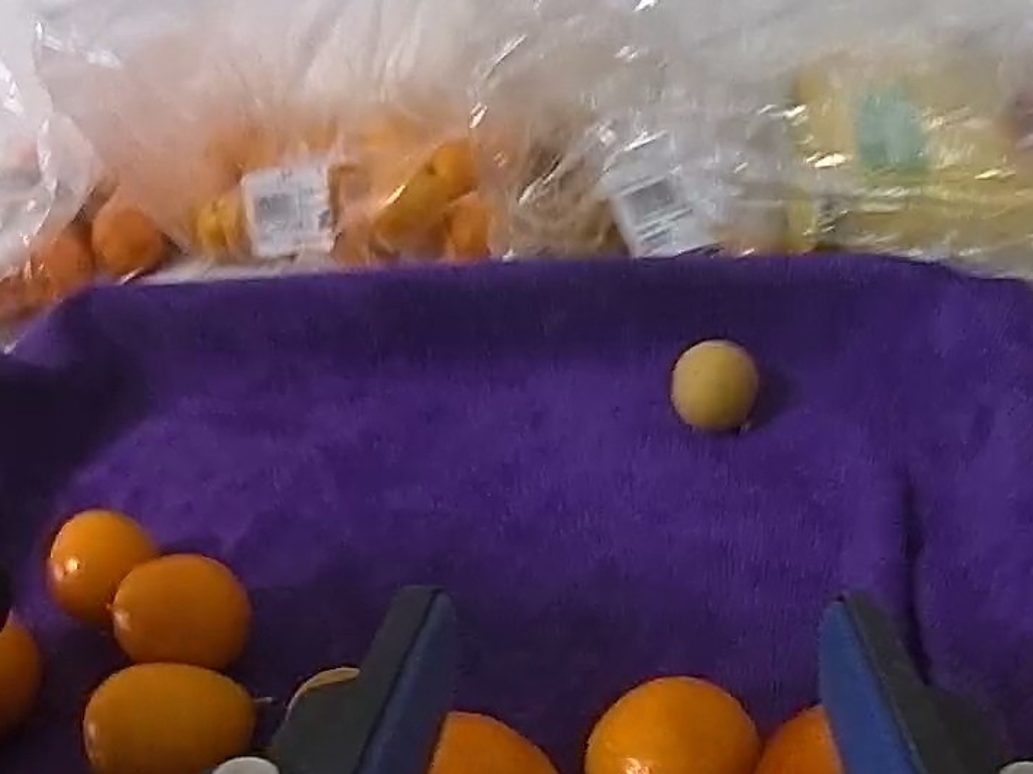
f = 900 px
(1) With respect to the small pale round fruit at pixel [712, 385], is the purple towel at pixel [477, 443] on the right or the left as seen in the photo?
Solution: Left
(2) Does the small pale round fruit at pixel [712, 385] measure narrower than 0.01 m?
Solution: Nope
